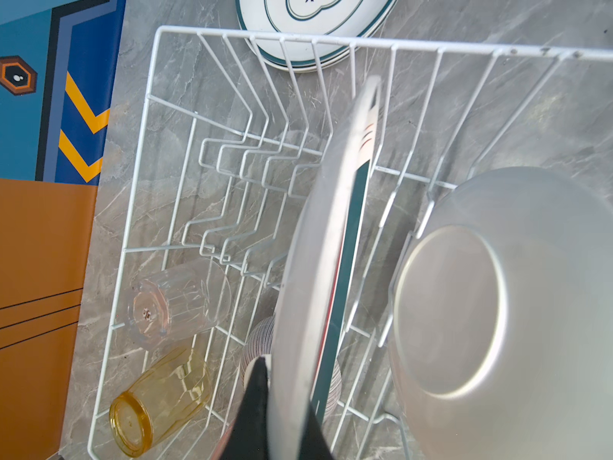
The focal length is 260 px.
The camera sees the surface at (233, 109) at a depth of 323 mm.
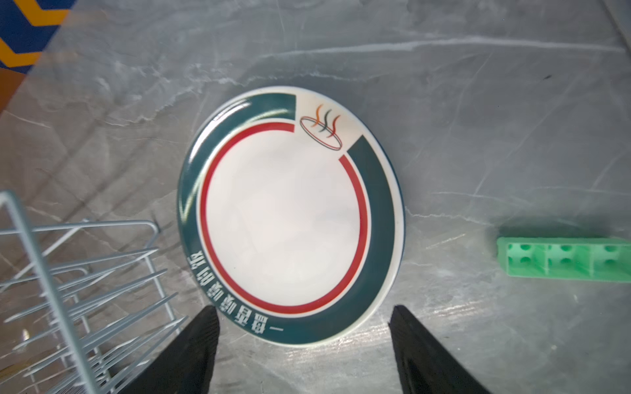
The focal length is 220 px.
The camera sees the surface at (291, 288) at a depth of 183 mm.
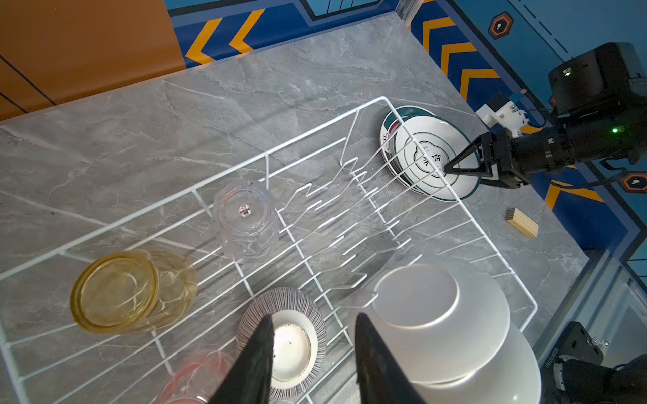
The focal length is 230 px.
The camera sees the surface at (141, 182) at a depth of 329 mm.
